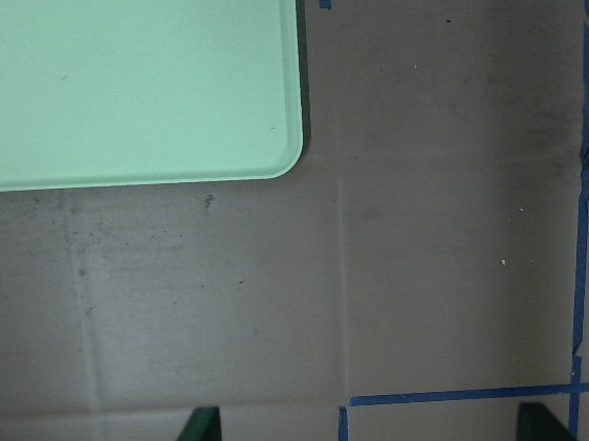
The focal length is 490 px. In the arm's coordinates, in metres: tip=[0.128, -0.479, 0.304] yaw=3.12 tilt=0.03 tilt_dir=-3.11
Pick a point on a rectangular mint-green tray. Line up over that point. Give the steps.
Rectangular mint-green tray: at (124, 86)
Where the gripper would land: (335, 270)
Gap right in the image ~ -0.182 m
Gap up in the image ~ 0.173 m
Image right, in the arm's axes = (cos(yaw), sin(yaw)) = (cos(3.12), sin(3.12)) = (-1.000, 0.022)
Image up, in the arm's axes = (-sin(yaw), cos(yaw)) = (-0.022, -1.000)
Move = gap right * image right + gap up * image up = -0.182 * (-1.000, 0.022) + 0.173 * (-0.022, -1.000) = (0.178, -0.177) m
Target = tip + move = (0.128, -0.479) + (0.178, -0.177) = (0.306, -0.656) m
Distance to move = sqrt(0.178**2 + (-0.177)**2) = 0.251 m
Already lined up (within 0.02 m)? 0.251 >= 0.02, so no
